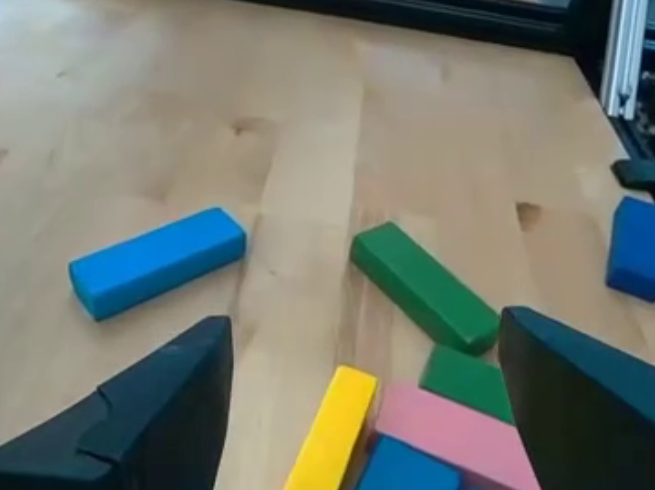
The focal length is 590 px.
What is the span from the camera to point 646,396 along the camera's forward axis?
0.234 feet

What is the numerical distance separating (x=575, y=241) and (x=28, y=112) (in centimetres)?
32.0

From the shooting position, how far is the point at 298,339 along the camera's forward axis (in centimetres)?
24.3

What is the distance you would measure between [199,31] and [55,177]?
21.4 centimetres

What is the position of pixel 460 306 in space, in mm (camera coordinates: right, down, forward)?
(56, 26, 251)

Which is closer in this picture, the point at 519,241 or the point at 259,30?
the point at 519,241

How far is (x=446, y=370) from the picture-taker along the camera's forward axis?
0.738ft

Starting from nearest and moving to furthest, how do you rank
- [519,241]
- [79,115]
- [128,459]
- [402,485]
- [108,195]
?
1. [128,459]
2. [402,485]
3. [108,195]
4. [519,241]
5. [79,115]

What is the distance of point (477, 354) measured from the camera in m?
0.245

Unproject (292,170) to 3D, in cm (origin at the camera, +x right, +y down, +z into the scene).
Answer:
(-2.0, -4.2, 33.5)

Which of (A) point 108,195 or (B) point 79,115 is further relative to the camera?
(B) point 79,115

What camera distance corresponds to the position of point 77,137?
328mm

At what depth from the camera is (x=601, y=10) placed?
505 millimetres

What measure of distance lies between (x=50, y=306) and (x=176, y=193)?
0.092m

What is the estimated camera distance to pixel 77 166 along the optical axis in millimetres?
307

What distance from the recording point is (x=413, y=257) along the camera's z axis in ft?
0.887

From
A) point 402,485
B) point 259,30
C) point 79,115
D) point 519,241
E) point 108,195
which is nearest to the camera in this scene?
point 402,485

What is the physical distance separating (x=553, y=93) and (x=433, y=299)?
0.289 m

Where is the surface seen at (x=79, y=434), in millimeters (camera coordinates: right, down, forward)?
(-27, 21, 63)

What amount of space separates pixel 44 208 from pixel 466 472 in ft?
0.726

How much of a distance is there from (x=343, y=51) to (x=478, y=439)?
1.148ft

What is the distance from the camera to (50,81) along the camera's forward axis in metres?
0.371

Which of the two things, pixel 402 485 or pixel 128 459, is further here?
pixel 402 485
